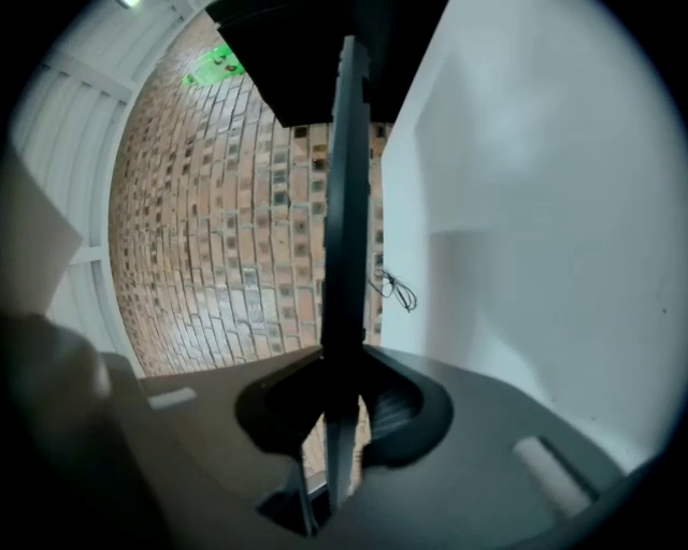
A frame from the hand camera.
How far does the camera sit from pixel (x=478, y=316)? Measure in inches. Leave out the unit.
4.6
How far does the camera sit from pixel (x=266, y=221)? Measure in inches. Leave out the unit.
17.9
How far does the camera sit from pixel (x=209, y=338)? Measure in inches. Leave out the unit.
20.6
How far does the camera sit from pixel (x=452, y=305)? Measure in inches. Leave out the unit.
6.2
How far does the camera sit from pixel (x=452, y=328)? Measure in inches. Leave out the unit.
6.1
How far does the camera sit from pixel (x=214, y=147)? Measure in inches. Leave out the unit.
16.0
